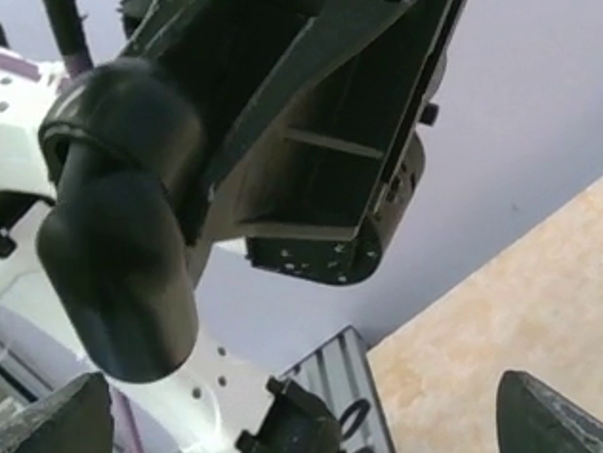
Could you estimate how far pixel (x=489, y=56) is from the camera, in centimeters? Roughly 79.0 cm from the viewpoint.
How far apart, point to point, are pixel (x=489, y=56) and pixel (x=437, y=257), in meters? Roughly 0.208 m.
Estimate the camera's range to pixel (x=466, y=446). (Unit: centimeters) That's 61.6 cm.
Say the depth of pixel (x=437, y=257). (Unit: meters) 0.859 m, roughly.
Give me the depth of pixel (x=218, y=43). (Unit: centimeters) About 20.4 cm from the camera.
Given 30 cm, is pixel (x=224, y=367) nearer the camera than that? no
